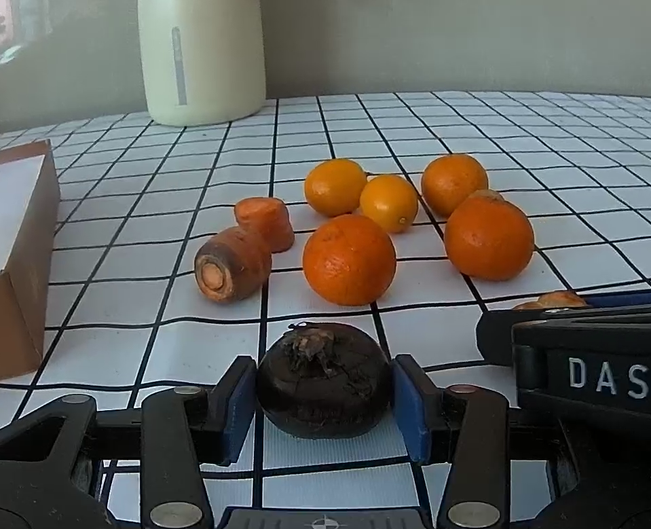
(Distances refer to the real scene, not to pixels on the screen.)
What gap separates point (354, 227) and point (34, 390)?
0.481ft

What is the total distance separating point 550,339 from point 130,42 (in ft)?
2.064

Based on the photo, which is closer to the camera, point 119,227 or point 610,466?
point 610,466

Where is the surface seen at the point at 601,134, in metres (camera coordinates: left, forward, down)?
(-0.272, 0.437, -0.126)

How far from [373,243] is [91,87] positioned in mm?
548

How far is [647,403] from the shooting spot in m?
0.070

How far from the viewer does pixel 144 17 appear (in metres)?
0.447

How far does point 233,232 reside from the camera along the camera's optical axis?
0.726ft

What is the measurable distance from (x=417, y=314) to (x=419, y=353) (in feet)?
0.081

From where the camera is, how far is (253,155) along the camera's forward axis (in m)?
0.402

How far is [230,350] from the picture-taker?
194 millimetres

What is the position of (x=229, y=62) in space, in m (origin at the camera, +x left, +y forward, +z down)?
(0.096, 0.471, -0.200)

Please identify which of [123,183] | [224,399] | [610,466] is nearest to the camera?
[610,466]

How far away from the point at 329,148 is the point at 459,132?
0.407ft

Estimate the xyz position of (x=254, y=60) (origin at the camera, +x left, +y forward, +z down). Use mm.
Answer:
(75, 498, -213)

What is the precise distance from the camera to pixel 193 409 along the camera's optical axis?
0.339 feet

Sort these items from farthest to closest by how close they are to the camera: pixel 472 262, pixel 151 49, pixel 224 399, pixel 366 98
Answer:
pixel 366 98 > pixel 151 49 > pixel 472 262 > pixel 224 399

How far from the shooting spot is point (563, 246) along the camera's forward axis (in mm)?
253

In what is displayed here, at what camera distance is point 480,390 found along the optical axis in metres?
0.102

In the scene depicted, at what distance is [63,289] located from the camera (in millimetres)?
236

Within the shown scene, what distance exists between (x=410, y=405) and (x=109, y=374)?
0.124 m

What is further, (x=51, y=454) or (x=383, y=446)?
(x=383, y=446)

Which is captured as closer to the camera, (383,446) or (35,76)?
(383,446)
